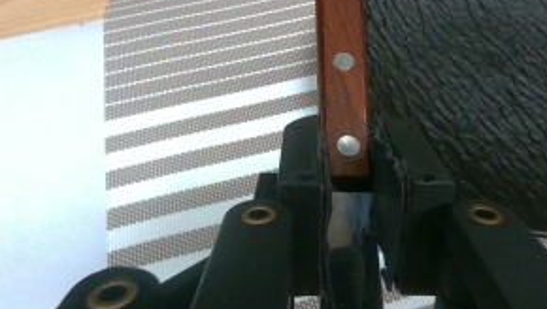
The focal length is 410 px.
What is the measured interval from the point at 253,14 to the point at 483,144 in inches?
6.74

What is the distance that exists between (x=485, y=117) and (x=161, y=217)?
0.176 metres

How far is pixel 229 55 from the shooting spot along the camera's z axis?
0.858ft

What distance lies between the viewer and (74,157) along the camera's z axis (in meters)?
0.233

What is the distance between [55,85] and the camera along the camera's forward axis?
0.857 feet

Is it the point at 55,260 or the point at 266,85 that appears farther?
the point at 266,85

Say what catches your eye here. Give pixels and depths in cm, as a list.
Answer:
- knife (344, 61): 9.9 cm
- dark textured plate (532, 89): 21.5 cm

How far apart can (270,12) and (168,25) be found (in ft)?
0.229

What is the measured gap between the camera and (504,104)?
0.212 metres

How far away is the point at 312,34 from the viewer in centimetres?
26.4

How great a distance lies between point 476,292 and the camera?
59 mm

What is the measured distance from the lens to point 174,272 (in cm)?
19.5

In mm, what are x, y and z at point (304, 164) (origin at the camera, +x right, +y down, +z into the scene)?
(6, 2, 81)

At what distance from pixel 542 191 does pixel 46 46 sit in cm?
30.8

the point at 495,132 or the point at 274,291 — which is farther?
the point at 495,132

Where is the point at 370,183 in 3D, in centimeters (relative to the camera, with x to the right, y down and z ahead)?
(2.2, 0.6, 9.0)

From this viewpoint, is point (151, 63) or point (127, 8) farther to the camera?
point (127, 8)

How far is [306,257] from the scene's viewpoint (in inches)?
3.08
